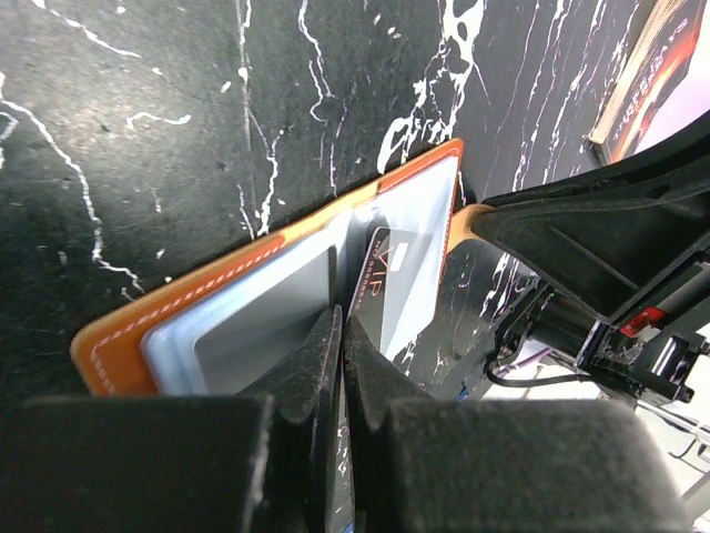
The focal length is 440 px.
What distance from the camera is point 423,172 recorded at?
167 millimetres

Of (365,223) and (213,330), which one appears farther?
(365,223)

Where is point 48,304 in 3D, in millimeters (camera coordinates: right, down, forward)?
(-59, 7, 85)

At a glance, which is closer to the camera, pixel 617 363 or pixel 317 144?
pixel 317 144

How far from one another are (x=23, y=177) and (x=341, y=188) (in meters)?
0.086

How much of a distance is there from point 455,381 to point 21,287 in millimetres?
339

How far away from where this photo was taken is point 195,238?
10.5cm

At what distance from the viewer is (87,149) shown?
7.8 cm

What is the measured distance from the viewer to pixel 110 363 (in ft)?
0.316

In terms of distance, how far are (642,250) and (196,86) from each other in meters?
0.192

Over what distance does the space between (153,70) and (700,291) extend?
0.215 m

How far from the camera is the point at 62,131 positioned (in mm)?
74

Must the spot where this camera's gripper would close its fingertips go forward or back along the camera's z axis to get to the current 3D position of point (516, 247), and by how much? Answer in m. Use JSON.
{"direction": "forward", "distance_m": 0.070}

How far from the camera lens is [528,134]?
0.252m

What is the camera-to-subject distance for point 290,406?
74mm

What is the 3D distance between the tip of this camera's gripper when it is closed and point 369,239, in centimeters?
3.2

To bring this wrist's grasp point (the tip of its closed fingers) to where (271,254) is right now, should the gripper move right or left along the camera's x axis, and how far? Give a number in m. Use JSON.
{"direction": "left", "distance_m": 0.020}

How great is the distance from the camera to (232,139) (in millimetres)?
101

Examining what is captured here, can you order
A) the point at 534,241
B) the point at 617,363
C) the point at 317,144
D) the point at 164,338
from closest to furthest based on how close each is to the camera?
the point at 164,338, the point at 317,144, the point at 534,241, the point at 617,363

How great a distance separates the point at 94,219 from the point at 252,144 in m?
0.040

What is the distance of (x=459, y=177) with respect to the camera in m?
0.204

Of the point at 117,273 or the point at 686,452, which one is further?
the point at 686,452

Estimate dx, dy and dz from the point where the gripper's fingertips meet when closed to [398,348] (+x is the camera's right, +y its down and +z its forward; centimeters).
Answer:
(2.7, 1.9, 6.2)

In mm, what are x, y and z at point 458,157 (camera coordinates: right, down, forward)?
(49, -49, 191)

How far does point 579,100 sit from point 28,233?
1.099 feet

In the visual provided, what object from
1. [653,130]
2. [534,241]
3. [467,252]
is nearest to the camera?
[534,241]

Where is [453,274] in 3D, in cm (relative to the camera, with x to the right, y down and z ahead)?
(6.1, 0.3, 25.1)
